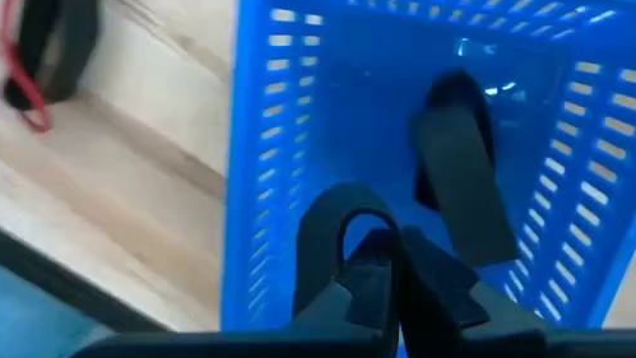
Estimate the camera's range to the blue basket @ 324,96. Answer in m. The depth is 0.159 meters.
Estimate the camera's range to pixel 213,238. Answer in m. The depth is 0.199 meters.
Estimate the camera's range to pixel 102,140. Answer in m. The depth is 0.193 meters.
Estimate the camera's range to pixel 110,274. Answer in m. The depth is 0.219 meters.
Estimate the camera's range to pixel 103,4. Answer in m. The depth is 0.171 meters.
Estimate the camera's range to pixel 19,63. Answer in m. The depth is 0.165 meters.
